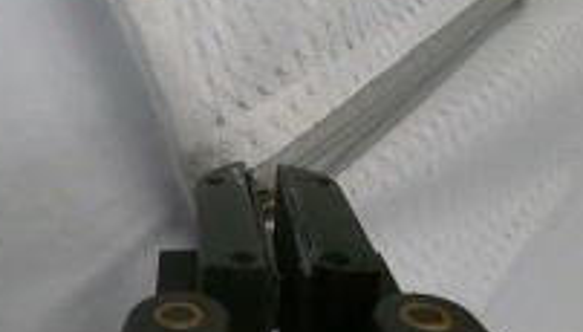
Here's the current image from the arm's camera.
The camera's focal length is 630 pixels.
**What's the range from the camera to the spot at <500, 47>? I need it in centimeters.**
23.1

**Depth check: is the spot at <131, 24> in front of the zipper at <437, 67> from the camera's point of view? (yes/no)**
Yes

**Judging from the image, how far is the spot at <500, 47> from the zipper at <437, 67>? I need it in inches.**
1.4

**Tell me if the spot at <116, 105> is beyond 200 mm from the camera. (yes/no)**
No

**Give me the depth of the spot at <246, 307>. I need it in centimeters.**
8.0

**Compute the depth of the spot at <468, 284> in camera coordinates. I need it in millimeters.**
197

